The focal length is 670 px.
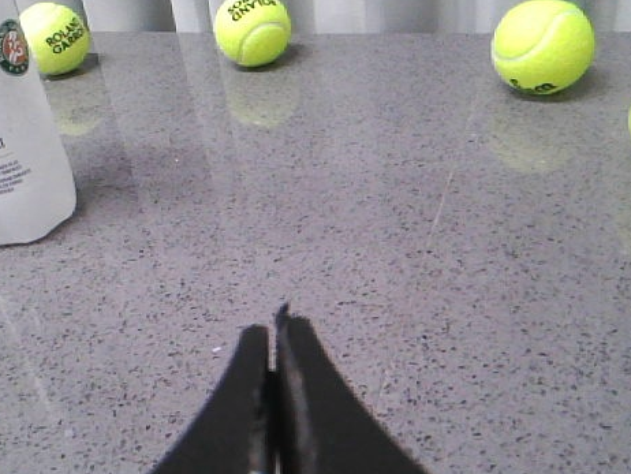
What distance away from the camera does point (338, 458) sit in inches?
2.97

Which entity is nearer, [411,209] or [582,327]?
[582,327]

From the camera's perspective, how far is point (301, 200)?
1.365ft

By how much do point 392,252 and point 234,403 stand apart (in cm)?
28.4

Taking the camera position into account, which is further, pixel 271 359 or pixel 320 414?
pixel 271 359

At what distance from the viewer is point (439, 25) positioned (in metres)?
0.664

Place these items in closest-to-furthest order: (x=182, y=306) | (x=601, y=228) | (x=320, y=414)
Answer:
1. (x=320, y=414)
2. (x=182, y=306)
3. (x=601, y=228)

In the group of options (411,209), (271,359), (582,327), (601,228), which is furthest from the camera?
(411,209)

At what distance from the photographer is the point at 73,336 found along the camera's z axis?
1.084 ft

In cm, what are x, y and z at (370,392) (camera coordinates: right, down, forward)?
(2.3, 6.5, 29.1)

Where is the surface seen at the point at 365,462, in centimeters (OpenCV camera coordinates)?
(0.5, 2.4, 7.5)

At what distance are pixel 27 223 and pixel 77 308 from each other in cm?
7.6

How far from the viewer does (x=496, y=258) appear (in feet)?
1.168

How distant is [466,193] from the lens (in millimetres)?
407

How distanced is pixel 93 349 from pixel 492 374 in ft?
0.600

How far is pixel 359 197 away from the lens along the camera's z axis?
1.352 ft

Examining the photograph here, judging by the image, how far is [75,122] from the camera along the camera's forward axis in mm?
537

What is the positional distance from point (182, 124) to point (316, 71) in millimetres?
136

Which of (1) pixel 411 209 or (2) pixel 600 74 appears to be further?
(2) pixel 600 74

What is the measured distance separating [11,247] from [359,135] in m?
0.243

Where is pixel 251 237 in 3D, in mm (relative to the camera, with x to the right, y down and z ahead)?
(-37, 0, 388)

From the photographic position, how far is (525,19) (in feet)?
1.550

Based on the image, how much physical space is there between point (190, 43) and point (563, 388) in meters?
0.514
